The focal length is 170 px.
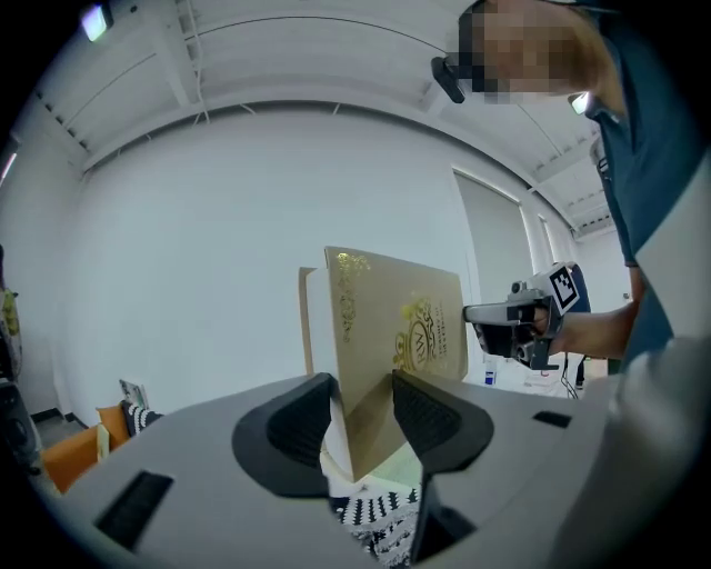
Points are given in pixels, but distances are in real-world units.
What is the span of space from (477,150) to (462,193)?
27.40 inches

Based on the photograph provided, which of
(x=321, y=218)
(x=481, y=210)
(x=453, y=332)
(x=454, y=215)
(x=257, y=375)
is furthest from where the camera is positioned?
(x=481, y=210)

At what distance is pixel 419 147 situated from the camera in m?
1.052

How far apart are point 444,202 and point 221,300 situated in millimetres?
1406

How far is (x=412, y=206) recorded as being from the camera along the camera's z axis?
0.925 m

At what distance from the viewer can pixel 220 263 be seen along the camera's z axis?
64.9 cm

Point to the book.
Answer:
(390, 322)

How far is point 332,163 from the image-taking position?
2.810 ft

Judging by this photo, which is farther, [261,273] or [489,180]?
[489,180]

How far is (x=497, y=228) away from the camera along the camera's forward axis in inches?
52.79

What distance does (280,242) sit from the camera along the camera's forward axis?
2.397 feet

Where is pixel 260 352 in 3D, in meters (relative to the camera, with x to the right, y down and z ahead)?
(-0.417, 0.277, 0.634)

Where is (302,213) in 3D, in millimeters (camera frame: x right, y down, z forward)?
(-275, -372, 775)

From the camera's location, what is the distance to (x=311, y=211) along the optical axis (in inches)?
30.97

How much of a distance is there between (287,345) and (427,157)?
1.556 metres

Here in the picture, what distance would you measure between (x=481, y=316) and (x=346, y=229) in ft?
2.391

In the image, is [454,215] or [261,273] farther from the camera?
[454,215]

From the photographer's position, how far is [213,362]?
572mm
